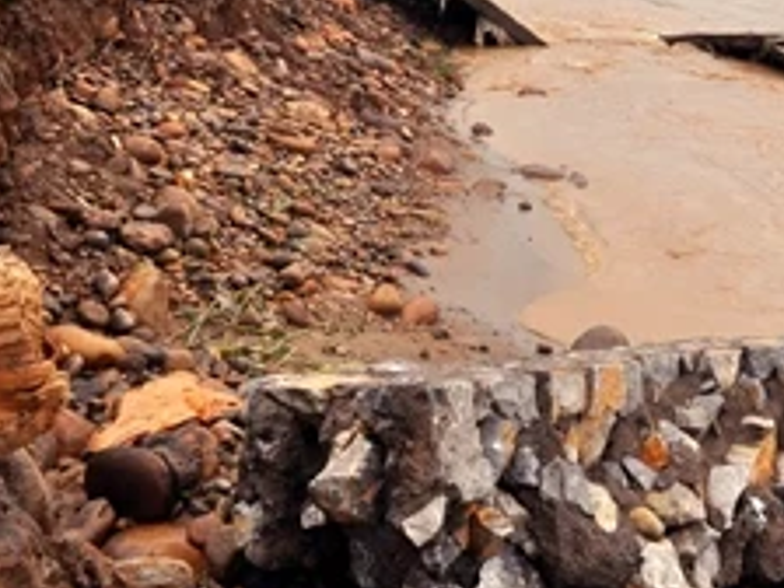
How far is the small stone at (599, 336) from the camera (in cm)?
624.6
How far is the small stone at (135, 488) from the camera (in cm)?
409.4
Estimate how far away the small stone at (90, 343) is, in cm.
527.7
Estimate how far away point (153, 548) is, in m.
3.891
